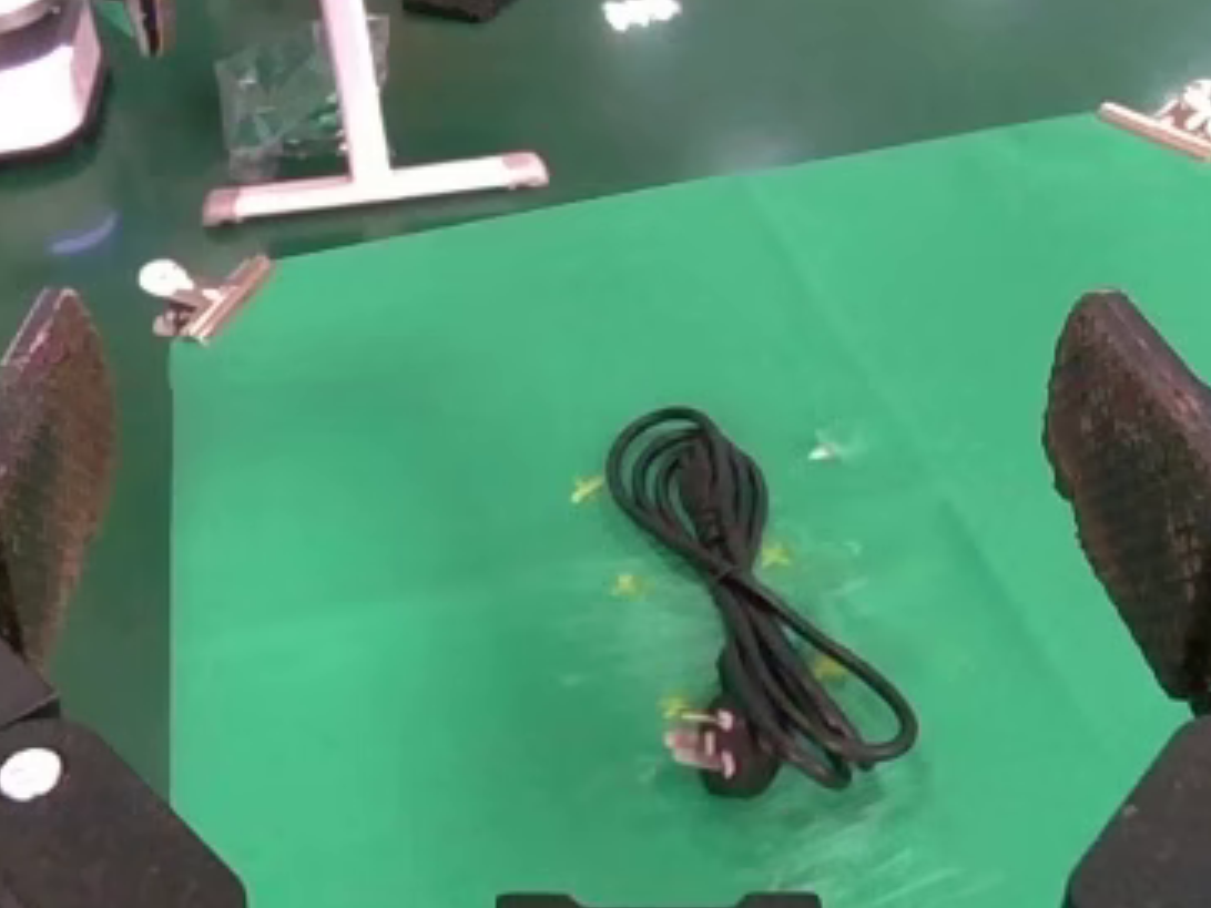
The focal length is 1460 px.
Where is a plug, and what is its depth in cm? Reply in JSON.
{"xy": [720, 746], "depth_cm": 50.3}
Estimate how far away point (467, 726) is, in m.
0.526
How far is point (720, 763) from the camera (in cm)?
49.9
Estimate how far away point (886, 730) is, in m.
0.518
